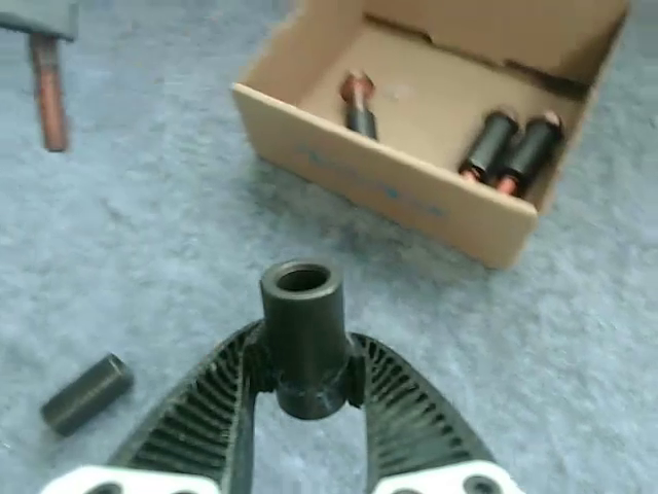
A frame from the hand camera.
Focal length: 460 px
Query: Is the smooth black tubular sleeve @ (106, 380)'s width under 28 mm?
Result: yes
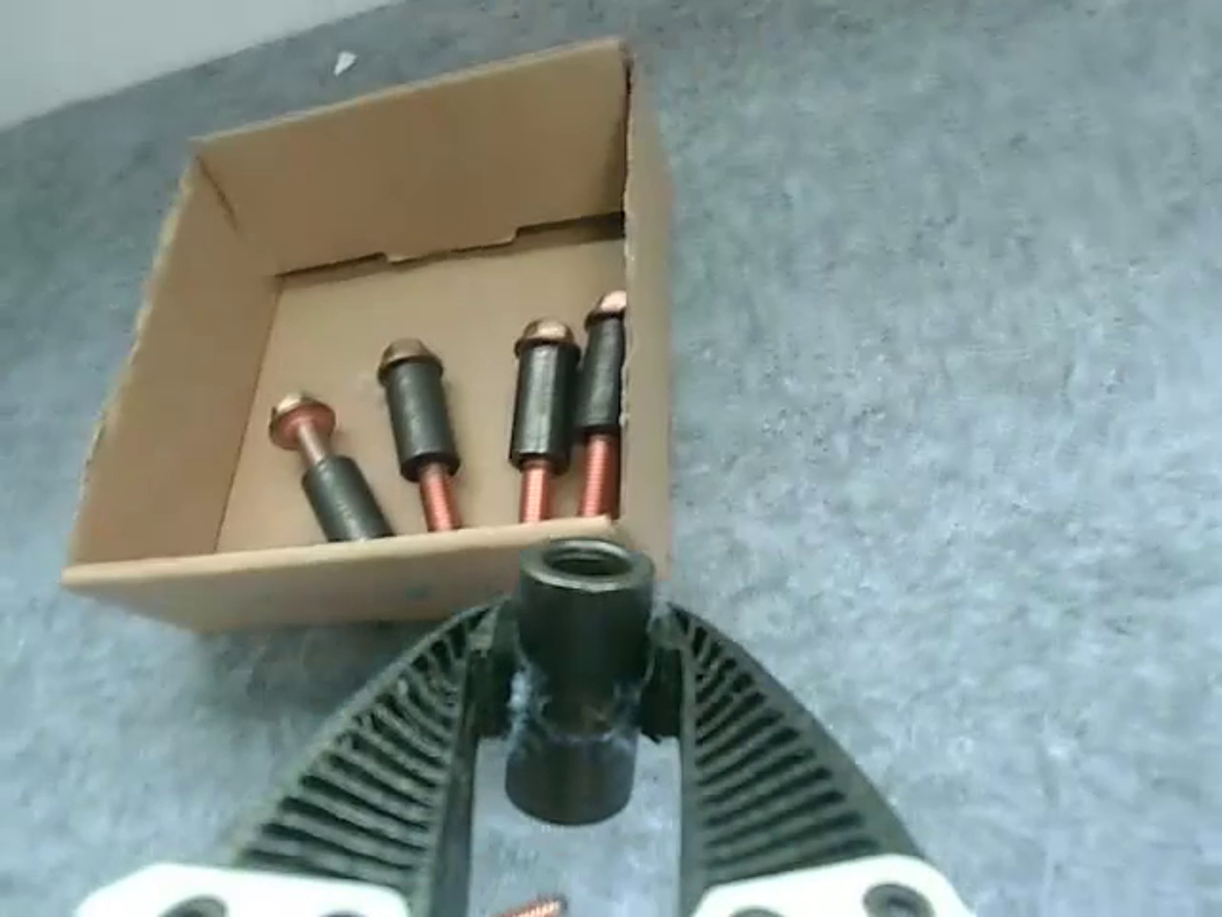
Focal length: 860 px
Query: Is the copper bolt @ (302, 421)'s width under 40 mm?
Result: yes
